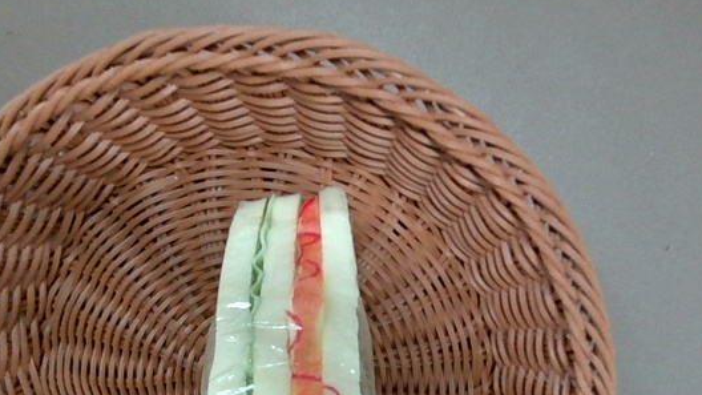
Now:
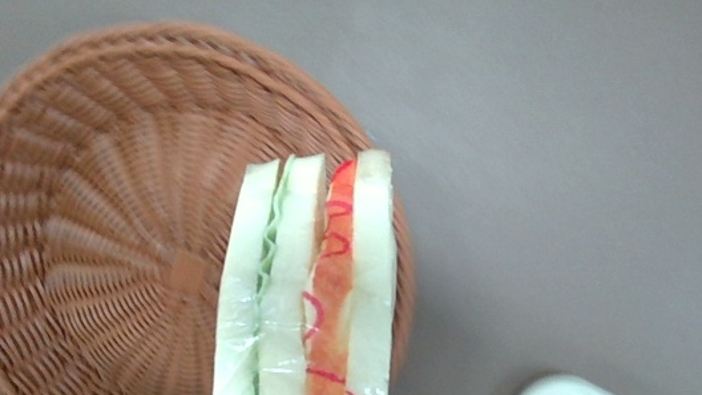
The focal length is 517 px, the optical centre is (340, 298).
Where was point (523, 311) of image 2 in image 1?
out of view
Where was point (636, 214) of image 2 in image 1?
out of view
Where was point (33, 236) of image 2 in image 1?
[35, 302]
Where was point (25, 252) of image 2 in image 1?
[20, 324]
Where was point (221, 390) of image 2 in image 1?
moved
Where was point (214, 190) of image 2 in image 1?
hidden
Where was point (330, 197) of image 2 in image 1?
moved
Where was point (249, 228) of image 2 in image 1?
moved
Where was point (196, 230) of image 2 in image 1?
hidden
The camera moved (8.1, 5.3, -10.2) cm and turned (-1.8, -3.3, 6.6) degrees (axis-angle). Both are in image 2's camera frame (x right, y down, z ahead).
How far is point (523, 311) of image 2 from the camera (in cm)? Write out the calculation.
Match in image 1: out of view, so can't triangulate
Depth by eye ≈ 35.5 cm
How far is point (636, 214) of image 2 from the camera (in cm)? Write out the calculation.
Match in image 1: out of view, so can't triangulate
Depth by eye ≈ 33.5 cm
